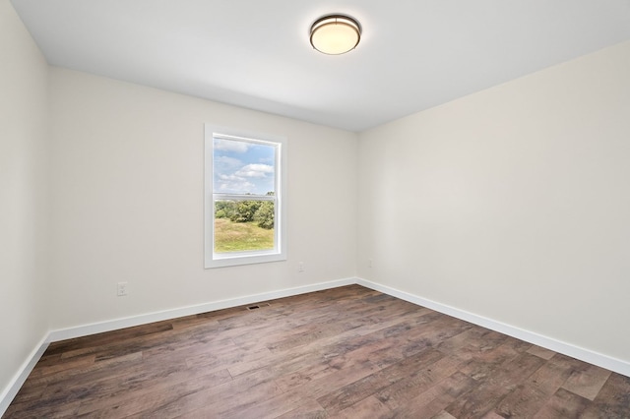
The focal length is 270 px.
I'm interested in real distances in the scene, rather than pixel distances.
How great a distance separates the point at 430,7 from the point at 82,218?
336 centimetres

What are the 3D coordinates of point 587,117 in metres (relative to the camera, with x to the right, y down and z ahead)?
(2.23, -0.75, 2.23)

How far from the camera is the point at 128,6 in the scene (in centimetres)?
176

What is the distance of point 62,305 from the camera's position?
8.20 ft

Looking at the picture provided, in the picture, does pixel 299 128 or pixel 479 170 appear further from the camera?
pixel 299 128

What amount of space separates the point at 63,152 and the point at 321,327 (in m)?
2.98

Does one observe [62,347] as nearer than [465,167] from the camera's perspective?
Yes

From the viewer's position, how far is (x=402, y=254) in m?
3.79

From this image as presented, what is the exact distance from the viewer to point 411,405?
169cm

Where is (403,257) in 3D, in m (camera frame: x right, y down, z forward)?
(1.23, 0.66, 3.78)

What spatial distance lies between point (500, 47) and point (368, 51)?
1.03 metres

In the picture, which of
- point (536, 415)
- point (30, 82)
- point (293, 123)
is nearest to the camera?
point (536, 415)

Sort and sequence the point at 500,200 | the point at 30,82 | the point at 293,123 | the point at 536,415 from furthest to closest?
the point at 293,123, the point at 500,200, the point at 30,82, the point at 536,415

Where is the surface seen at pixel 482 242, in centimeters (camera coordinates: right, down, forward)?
(179, 35, 290)

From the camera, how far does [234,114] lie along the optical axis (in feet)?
11.2

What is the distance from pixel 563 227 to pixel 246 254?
3.33 meters

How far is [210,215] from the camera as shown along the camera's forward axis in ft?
10.6

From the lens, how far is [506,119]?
107 inches

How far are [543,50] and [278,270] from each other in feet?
11.6

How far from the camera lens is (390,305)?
3490mm

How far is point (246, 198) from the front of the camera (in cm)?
358

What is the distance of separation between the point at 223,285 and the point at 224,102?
2.24m

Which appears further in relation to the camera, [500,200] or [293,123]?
[293,123]
